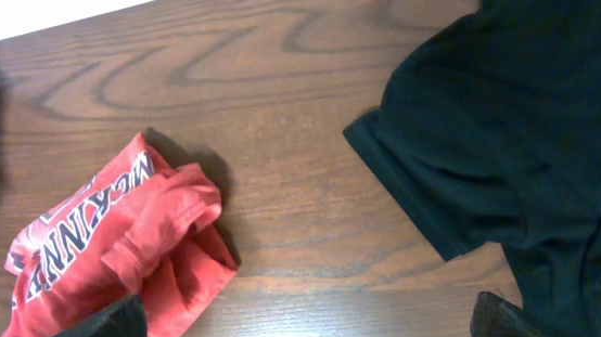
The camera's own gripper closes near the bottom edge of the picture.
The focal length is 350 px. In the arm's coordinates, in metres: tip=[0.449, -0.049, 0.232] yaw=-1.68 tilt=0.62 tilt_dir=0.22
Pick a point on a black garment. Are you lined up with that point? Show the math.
Black garment: pixel (506, 142)
Spot straight below the gripper: (365, 270)
Gap right in the image ≈ 0.123 m
Gap up in the image ≈ 0.110 m
Image right, in the arm's axes = (cos(yaw), sin(yaw)) = (cos(-1.68), sin(-1.68)) = (-0.109, -0.994)
Image up, in the arm's axes = (-sin(yaw), cos(yaw)) = (0.994, -0.109)
Move = gap right × image right + gap up × image up = 0.123 × (-0.109, -0.994) + 0.110 × (0.994, -0.109) = (0.096, -0.134) m
Target = tip + move = (0.449, -0.049) + (0.096, -0.134) = (0.545, -0.183) m
Length of the move = √(0.096² + (-0.134)²) = 0.165 m
Lined up (within 0.02 m)? 0.165 ≥ 0.02, so no
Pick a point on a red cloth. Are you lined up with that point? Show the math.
Red cloth: pixel (127, 240)
Spot straight below the gripper: (365, 270)
Gap right in the image ≈ -0.195 m
Gap up in the image ≈ 0.026 m
Image right, in the arm's axes = (cos(yaw), sin(yaw)) = (cos(-1.68), sin(-1.68)) = (-0.109, -0.994)
Image up, in the arm's axes = (-sin(yaw), cos(yaw)) = (0.994, -0.109)
Move = gap right × image right + gap up × image up = -0.195 × (-0.109, -0.994) + 0.026 × (0.994, -0.109) = (0.047, 0.191) m
Target = tip + move = (0.449, -0.049) + (0.047, 0.191) = (0.496, 0.142) m
Length of the move = √(0.047² + 0.191²) = 0.197 m
Lined up (within 0.02 m)? 0.197 ≥ 0.02, so no
